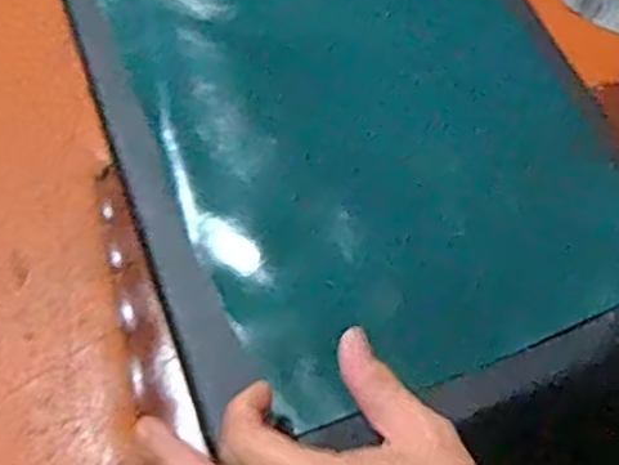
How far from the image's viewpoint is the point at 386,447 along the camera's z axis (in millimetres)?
342

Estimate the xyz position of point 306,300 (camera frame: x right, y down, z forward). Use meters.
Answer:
(-0.001, 0.038, 0.436)

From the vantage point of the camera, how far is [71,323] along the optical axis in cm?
75.0

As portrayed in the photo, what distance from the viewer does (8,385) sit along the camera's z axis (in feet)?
2.37

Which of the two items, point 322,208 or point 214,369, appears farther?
point 322,208

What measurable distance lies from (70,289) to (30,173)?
5.05 inches

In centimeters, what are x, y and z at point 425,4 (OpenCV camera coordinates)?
(8.1, -15.9, 52.5)

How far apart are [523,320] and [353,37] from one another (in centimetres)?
21.9

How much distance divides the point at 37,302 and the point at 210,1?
14.67 inches

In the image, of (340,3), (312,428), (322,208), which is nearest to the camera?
(312,428)

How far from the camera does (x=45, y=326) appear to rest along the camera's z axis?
2.457ft

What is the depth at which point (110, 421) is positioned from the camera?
0.71 m

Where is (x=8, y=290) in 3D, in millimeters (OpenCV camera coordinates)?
(-283, 54, 760)

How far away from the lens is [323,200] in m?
0.47

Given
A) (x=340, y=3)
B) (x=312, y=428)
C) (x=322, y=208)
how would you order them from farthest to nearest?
(x=340, y=3)
(x=322, y=208)
(x=312, y=428)

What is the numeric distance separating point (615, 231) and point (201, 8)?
306mm

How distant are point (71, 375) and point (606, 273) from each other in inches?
19.58

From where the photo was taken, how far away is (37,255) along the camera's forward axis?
2.526ft

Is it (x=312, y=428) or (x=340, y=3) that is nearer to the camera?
(x=312, y=428)

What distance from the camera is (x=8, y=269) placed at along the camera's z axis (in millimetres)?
767

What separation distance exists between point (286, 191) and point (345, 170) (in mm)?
39

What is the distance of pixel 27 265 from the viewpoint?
768mm
